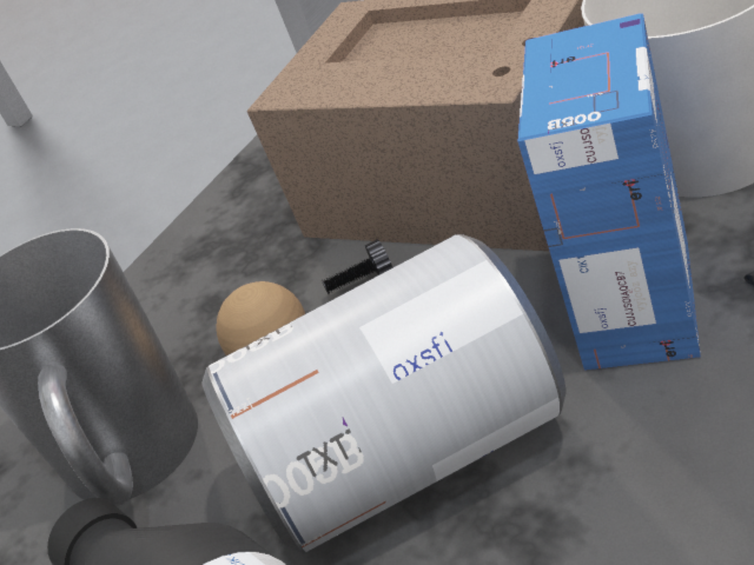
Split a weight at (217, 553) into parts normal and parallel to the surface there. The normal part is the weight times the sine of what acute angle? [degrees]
57
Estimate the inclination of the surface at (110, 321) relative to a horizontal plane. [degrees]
88
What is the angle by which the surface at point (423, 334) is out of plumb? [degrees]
58
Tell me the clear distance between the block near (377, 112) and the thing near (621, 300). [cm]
1.5
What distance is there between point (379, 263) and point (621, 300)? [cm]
12.8
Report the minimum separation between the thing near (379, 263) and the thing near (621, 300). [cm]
8.2
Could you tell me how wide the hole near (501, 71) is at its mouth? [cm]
0.8
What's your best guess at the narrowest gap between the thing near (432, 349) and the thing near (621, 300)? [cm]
1.8
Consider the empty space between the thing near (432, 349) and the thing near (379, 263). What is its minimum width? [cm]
6.5
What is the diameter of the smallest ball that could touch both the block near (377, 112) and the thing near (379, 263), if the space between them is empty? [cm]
1.5
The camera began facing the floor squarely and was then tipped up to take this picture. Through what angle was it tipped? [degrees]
53
